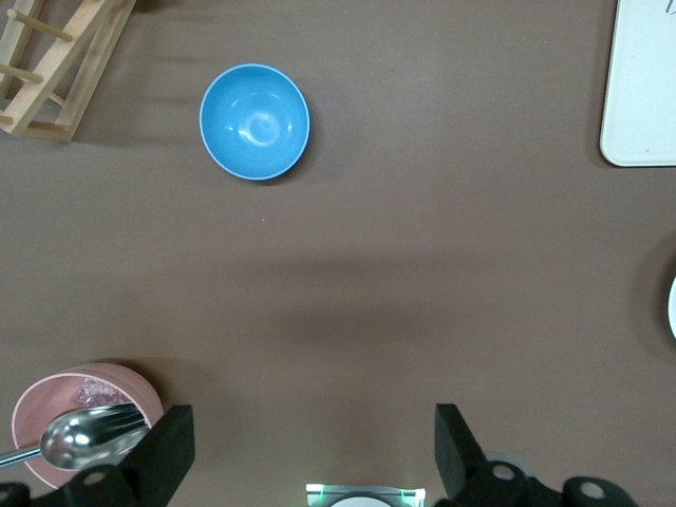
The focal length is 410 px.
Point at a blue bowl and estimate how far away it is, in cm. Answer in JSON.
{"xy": [255, 115], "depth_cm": 52.2}
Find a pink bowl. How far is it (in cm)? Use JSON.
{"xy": [45, 400], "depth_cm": 58.5}
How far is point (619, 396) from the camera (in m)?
0.60
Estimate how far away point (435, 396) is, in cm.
61.5
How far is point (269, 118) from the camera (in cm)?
52.4
